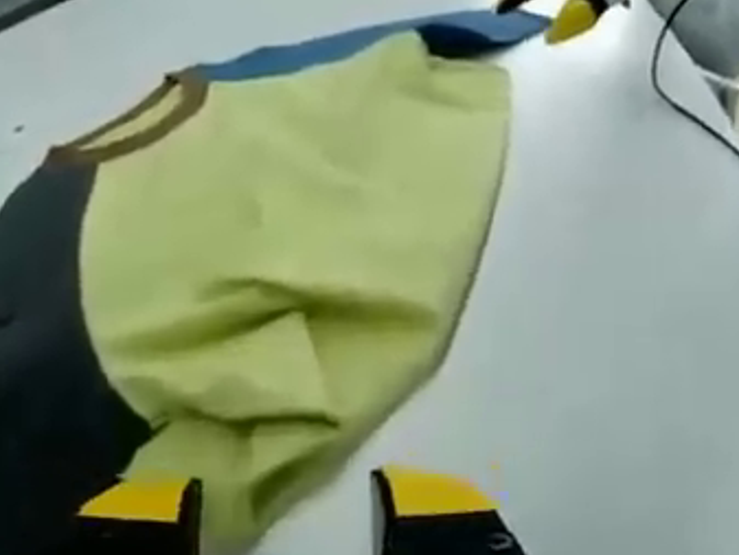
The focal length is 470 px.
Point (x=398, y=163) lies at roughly 24.8 centimeters from the camera.
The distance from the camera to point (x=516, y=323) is 17.9 centimeters.
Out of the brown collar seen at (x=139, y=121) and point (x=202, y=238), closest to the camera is point (x=202, y=238).
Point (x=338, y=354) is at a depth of 16.2 centimeters.
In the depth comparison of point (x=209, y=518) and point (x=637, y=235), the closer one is point (x=209, y=518).
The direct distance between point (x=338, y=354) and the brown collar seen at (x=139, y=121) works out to 23.1 centimeters.
